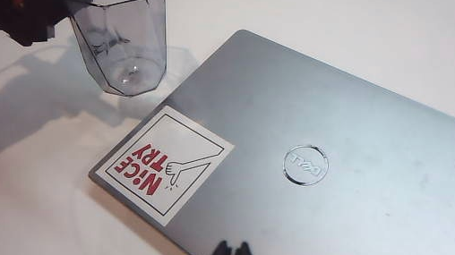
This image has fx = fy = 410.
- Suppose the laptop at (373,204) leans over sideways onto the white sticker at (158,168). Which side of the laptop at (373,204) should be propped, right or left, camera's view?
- Left
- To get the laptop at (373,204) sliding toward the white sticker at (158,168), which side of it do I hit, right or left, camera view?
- Right
